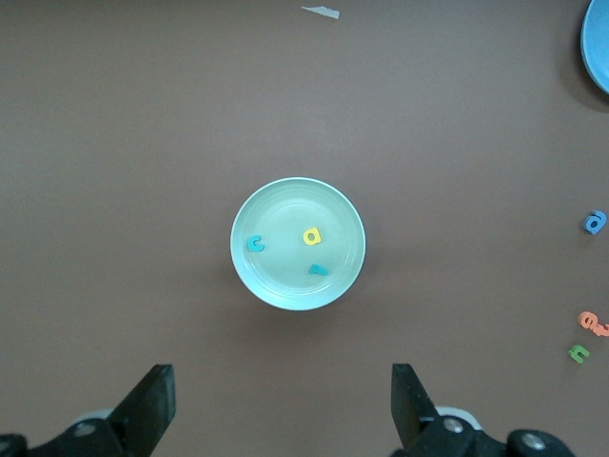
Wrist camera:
closer one (the green plate located at column 286, row 287, pixel column 411, row 421)	Pixel column 411, row 421.
range to pixel column 562, row 87	532 millimetres.
the green plate located at column 286, row 287 to pixel column 153, row 227 straight line	222 millimetres.
depth to pixel column 450, row 90	534 millimetres.
